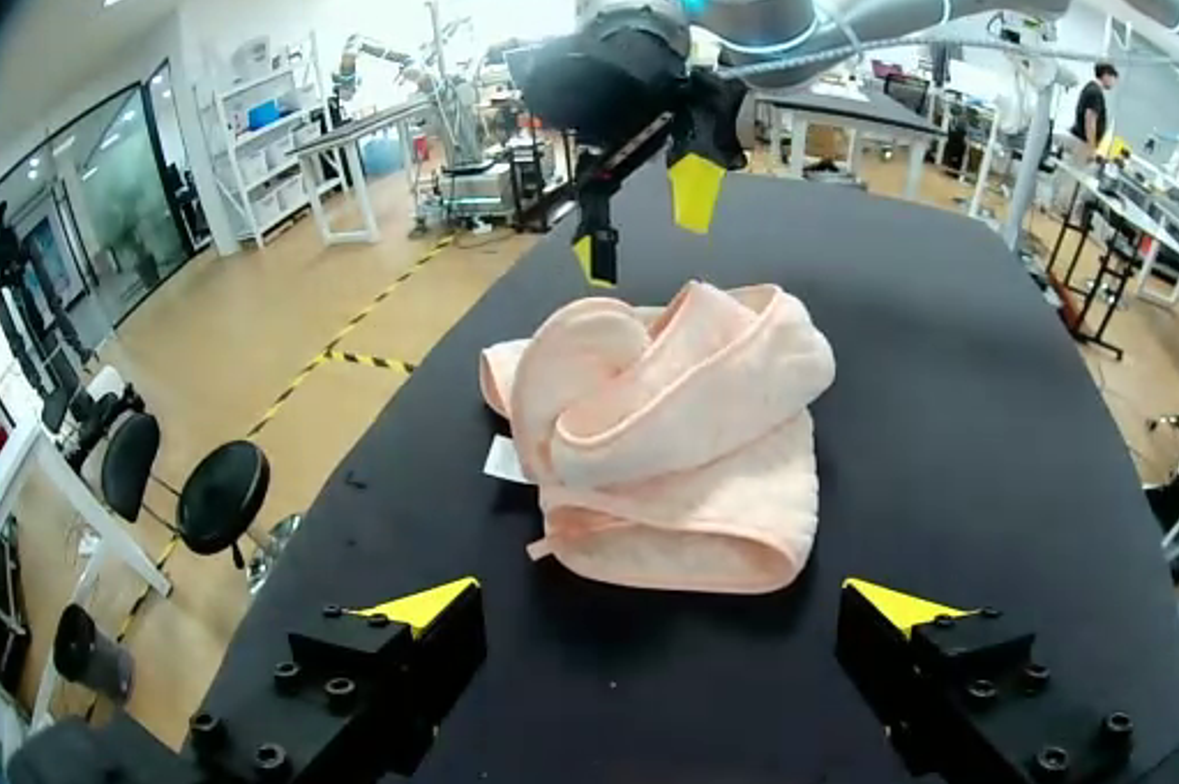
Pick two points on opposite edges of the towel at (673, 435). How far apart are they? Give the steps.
True size ≈ 17.3 cm
Endpoints: (512, 426), (813, 443)
Apparent size = √((813 - 512)² + (443 - 426)²) = 301 px
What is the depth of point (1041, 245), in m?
2.323
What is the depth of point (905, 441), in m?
0.334
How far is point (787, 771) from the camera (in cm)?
18.2
